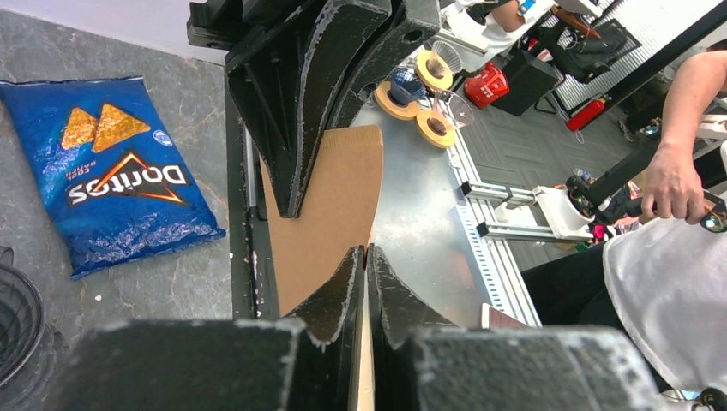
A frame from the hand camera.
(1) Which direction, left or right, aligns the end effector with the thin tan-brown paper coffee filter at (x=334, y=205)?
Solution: Left
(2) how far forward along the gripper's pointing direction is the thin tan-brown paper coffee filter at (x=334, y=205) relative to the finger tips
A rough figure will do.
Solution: 3 centimetres
